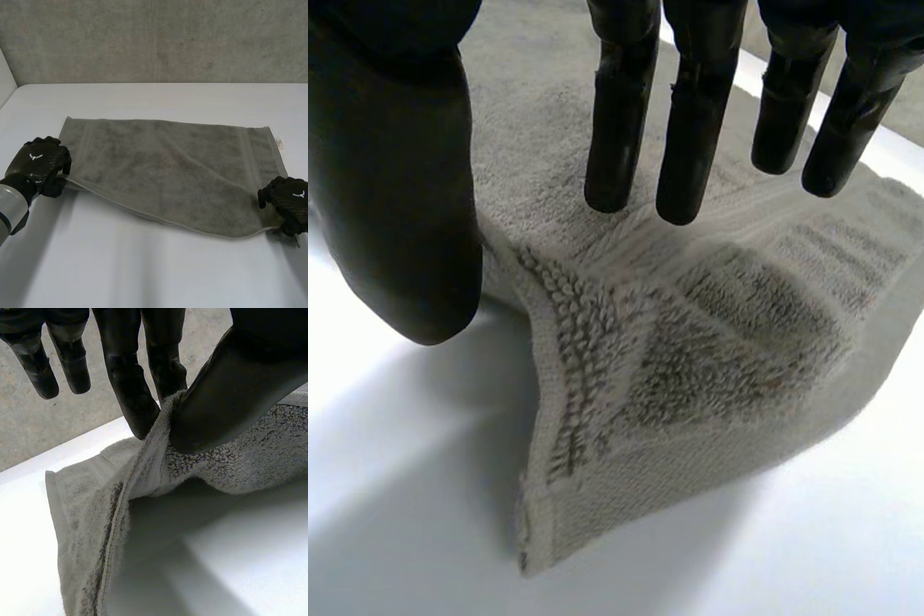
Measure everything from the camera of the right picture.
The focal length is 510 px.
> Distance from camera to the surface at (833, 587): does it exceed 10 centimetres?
Yes
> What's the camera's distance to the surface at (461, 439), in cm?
22.5 centimetres, roughly.
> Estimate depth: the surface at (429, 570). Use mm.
193 millimetres, roughly.
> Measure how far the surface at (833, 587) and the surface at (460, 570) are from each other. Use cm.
About 16.4 centimetres.
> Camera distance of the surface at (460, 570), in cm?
I'd say 19.5 centimetres.
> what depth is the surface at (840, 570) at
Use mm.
It's roughly 232 millimetres from the lens.
